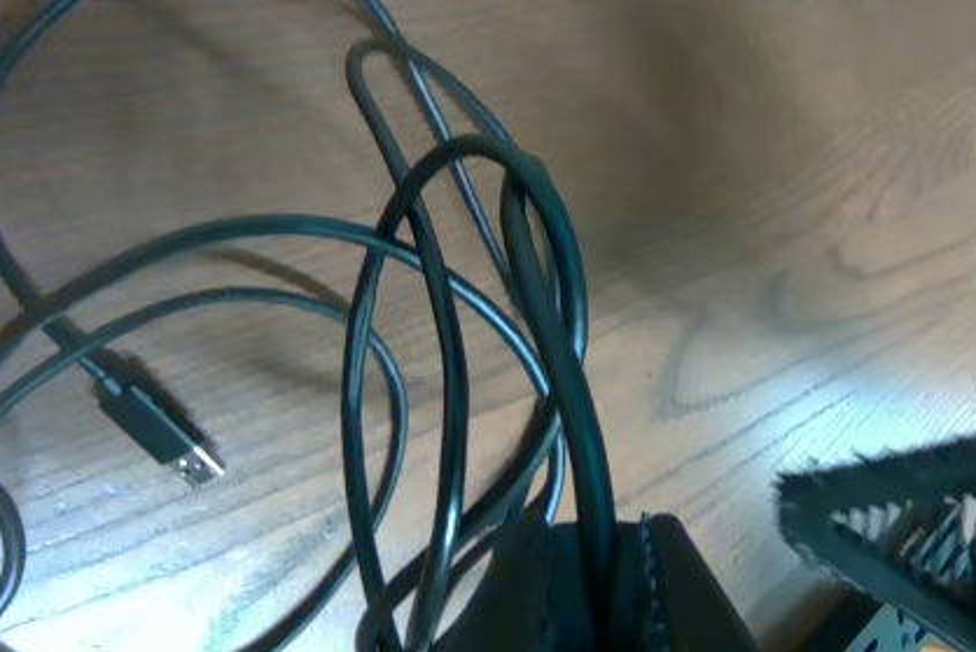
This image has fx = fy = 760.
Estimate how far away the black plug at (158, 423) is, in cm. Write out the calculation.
Physical size ≈ 5.2 cm
Endpoints: (91, 356), (212, 477)
Apparent size = √((212 - 91)² + (477 - 356)²) = 171 px
Depth = focal length × physical size / apparent size = 760 × 5.2 / 171 = 23.1 cm
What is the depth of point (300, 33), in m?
0.27
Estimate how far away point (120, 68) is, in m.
0.23
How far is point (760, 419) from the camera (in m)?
0.43
